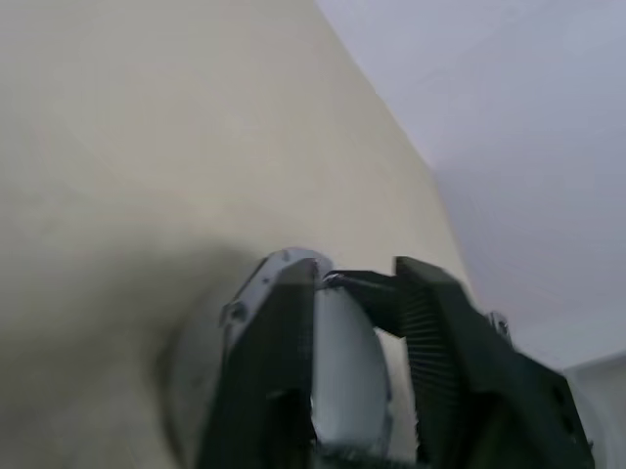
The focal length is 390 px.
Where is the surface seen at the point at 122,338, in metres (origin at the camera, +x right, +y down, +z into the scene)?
(-0.054, 0.029, 0.109)

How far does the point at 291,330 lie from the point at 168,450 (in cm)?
6.7

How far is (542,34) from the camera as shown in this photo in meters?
0.562

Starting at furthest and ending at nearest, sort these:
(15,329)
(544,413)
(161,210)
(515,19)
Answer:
(515,19) > (161,210) > (15,329) > (544,413)

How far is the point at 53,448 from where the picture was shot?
3.39 inches

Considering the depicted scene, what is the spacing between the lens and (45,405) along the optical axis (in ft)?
0.290

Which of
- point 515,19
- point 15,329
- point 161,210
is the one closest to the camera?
point 15,329

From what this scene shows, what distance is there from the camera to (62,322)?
9.8cm

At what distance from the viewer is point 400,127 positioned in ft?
2.165

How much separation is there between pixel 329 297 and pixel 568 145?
75.3 cm

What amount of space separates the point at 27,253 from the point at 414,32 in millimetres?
590

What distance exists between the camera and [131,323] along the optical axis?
113 millimetres

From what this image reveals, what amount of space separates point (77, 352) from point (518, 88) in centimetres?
71.4

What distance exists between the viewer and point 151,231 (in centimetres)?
13.2

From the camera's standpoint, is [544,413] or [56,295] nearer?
[544,413]

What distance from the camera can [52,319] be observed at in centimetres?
9.7

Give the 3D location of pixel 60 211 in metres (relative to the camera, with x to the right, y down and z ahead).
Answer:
(-0.072, -0.007, 0.109)

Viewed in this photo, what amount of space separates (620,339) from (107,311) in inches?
40.19

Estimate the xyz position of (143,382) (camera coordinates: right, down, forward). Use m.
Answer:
(-0.048, 0.041, 0.108)

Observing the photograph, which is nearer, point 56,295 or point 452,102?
point 56,295

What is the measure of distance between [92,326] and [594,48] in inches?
29.18

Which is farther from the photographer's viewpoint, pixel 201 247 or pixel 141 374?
pixel 201 247

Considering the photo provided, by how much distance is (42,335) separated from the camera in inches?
3.69
